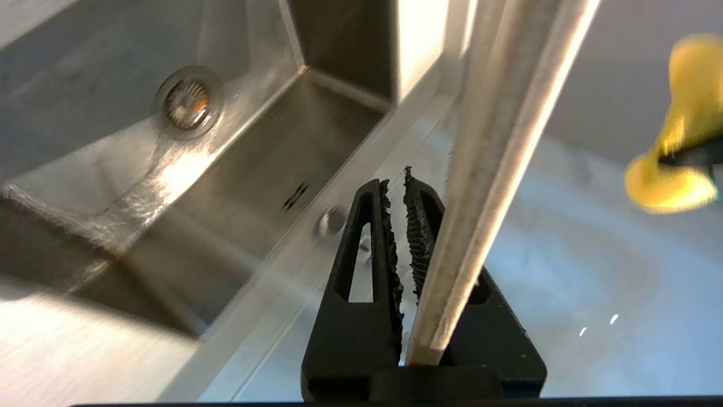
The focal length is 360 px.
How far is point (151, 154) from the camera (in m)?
0.540
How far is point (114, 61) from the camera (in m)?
0.441
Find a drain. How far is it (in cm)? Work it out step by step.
Location: (189, 95)
Endpoints: (182, 68), (198, 136)
Apparent span = √((198 − 182)² + (136 − 68)²) = 70 px
Physical span ≈ 11.0 cm
Distance from the camera = focal length × physical span ÷ apparent span = 360 × 11.0 ÷ 70 = 56.6 cm
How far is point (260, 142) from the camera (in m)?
0.654
